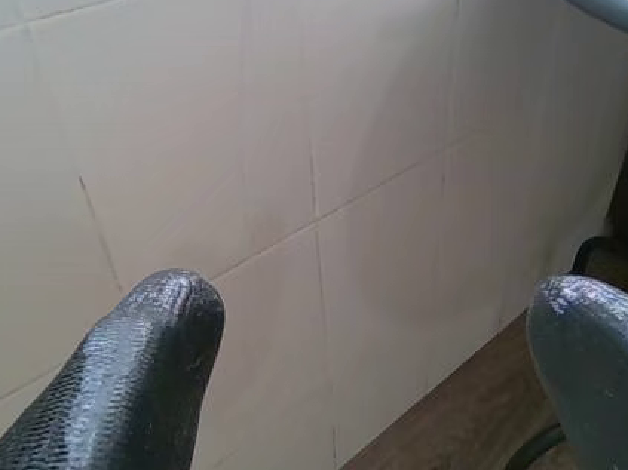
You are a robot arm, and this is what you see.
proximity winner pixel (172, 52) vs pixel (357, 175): Pixel (172, 52).
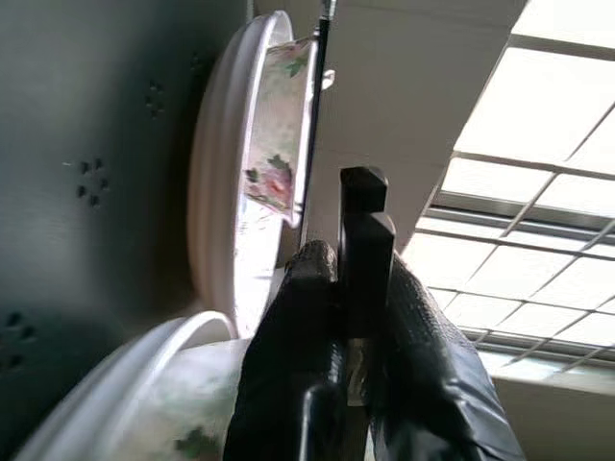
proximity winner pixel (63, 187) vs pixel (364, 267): Pixel (364, 267).
